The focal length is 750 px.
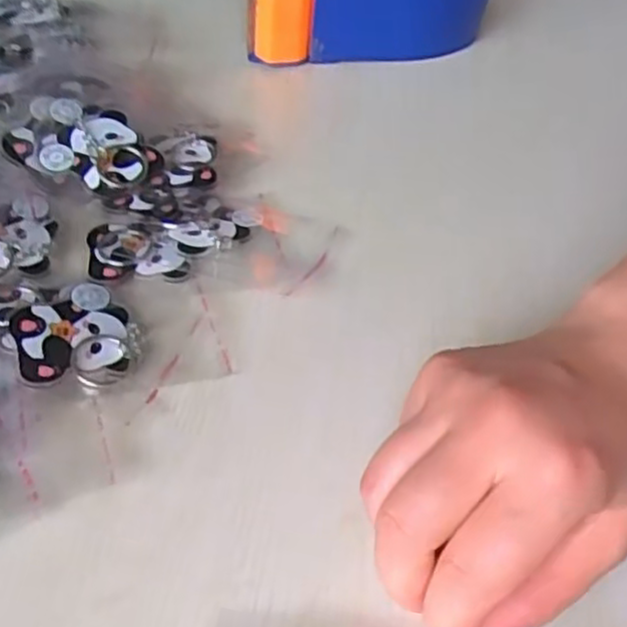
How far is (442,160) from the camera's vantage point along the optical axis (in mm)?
422

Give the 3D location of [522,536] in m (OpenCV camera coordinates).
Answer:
(0.059, 0.063, 0.210)

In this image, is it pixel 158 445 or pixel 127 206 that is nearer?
pixel 158 445

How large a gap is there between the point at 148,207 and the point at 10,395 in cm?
11.6

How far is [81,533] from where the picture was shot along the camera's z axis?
10.37 inches

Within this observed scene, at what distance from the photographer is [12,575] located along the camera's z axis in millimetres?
254

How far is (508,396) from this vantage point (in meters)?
0.22

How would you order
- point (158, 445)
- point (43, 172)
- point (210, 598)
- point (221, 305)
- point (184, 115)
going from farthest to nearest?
1. point (184, 115)
2. point (43, 172)
3. point (221, 305)
4. point (158, 445)
5. point (210, 598)

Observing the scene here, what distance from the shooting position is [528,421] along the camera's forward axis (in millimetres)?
218

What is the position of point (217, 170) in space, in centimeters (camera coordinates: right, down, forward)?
(-4.9, -7.4, 38.5)

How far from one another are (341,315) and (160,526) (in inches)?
4.85

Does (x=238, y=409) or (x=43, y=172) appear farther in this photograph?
(x=43, y=172)

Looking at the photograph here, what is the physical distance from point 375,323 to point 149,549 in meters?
0.14

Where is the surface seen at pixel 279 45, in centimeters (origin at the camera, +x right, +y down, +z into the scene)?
(-2.0, -16.1, 44.9)

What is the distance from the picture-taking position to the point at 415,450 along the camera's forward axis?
0.23 metres

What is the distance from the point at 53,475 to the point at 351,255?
0.17m

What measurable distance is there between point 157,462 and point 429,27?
0.31m

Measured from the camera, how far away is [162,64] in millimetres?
460

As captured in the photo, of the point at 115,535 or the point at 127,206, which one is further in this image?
the point at 127,206

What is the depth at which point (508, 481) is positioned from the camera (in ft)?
0.70

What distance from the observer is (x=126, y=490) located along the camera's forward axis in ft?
0.90

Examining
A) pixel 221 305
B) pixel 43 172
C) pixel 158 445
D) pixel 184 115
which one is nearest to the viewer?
pixel 158 445

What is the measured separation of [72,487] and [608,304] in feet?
0.68
